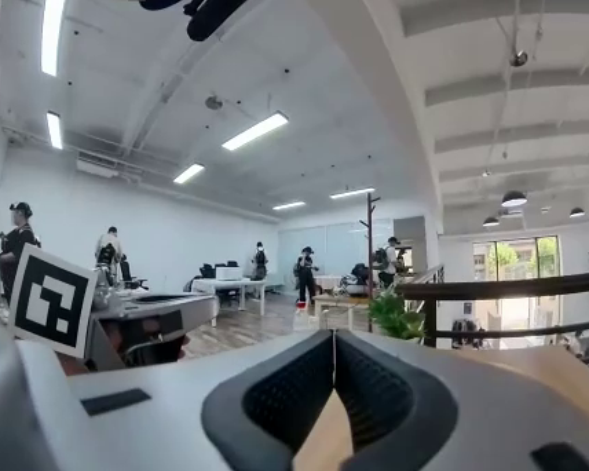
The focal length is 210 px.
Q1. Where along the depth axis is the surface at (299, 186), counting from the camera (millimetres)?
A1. 6700 millimetres.

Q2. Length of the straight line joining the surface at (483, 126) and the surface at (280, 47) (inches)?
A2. 156.2 inches.

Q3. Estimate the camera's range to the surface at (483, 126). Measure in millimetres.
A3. 2758 millimetres.

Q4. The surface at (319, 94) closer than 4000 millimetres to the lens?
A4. Yes.

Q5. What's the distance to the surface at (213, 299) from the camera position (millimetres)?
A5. 219 millimetres.

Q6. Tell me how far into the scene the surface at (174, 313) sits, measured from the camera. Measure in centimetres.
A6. 18.2 centimetres.

